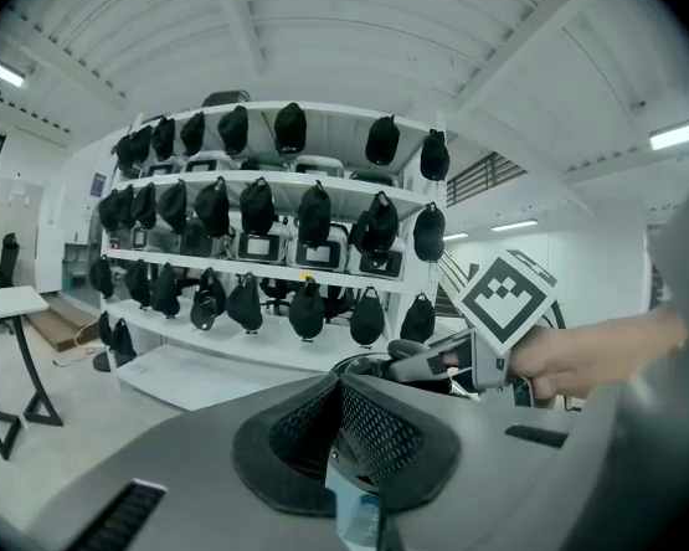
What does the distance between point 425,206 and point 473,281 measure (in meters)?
0.826

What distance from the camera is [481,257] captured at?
431.3 centimetres

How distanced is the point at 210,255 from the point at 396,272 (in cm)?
102.9

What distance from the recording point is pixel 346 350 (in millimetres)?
977

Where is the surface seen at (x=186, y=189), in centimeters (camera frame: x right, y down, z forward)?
(-84.2, -47.6, 78.2)

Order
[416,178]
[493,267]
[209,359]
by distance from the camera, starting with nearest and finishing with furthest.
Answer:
[493,267]
[416,178]
[209,359]

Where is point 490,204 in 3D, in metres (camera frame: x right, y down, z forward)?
(3.237, -1.600, 3.462)

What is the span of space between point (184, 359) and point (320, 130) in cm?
196.2

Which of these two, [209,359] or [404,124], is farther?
[209,359]

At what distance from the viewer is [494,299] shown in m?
0.131

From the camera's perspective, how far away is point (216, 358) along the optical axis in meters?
1.341

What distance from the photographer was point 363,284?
2.648 ft

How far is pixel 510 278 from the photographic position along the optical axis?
123 millimetres

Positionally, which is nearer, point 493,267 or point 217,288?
point 493,267

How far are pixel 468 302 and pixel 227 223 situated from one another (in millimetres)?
921

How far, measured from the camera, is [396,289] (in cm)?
82.1

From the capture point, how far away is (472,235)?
15.202 feet

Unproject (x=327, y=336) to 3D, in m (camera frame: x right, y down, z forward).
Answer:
(-0.106, 0.379, 1.115)

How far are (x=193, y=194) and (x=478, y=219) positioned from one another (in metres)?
5.640

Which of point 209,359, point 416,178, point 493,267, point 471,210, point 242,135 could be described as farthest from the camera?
point 471,210

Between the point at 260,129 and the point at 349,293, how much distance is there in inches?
58.96

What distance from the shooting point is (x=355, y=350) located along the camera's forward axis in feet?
3.260

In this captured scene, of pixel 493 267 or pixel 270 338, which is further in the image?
pixel 270 338
